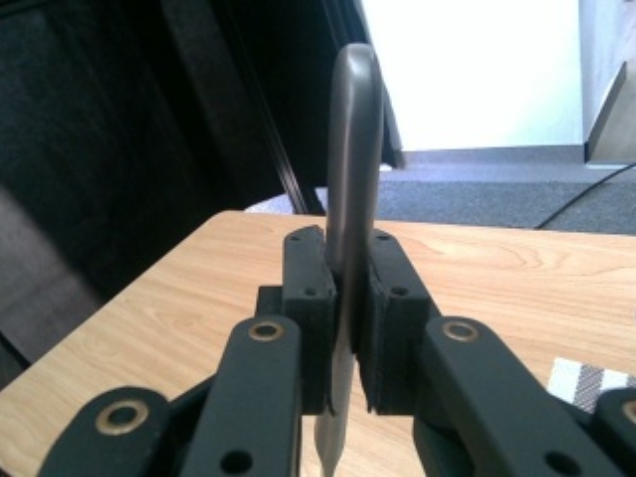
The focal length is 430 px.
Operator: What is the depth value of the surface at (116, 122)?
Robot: That's 1.22 m.
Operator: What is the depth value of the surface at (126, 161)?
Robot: That's 1.26 m.
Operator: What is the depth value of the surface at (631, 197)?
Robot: That's 1.32 m.
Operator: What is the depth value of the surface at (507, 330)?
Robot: That's 0.31 m.
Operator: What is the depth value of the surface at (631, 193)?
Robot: That's 1.33 m.
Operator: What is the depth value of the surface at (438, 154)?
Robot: That's 1.89 m.
